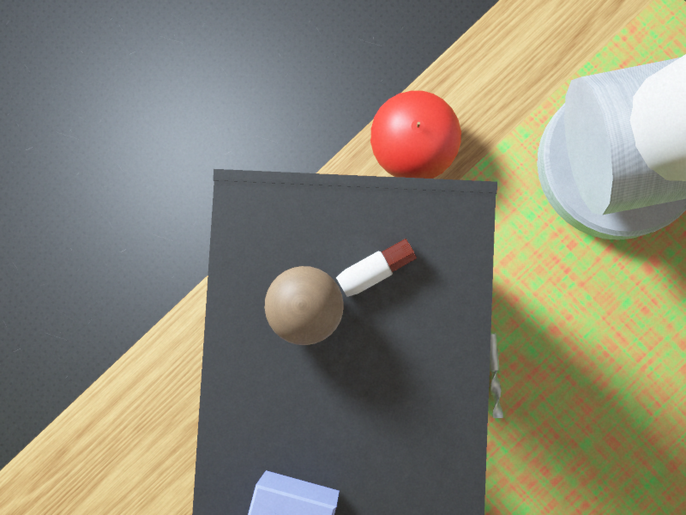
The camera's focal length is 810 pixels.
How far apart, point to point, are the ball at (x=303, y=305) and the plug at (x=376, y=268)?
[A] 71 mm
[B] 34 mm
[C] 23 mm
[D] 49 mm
[D]

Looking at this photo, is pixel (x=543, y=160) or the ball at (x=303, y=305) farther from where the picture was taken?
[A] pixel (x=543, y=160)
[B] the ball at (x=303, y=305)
[A]

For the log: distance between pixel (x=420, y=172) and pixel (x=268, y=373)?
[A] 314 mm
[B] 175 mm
[A]

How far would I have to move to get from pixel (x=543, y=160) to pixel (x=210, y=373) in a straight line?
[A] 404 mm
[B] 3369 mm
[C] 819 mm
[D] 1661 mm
[A]

